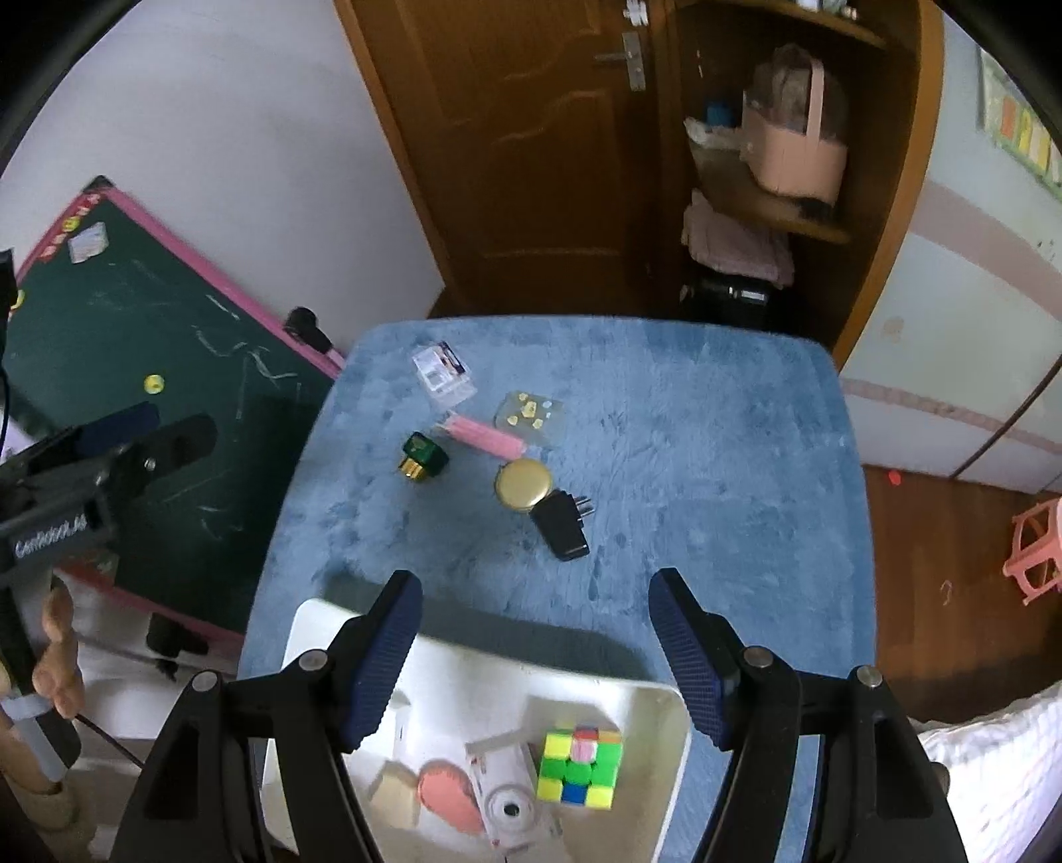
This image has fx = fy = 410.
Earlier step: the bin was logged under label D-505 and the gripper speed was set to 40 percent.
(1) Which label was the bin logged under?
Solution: The bin was logged under label D-505.
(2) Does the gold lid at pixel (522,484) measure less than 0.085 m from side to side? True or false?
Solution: true
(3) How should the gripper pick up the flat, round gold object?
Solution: Grip it gently by opposite edges.
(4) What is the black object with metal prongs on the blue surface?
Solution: It is a plug-in power adapter.
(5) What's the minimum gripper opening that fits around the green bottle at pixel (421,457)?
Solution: I'd estimate 0.046 m.
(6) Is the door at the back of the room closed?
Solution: Yes, it is closed.
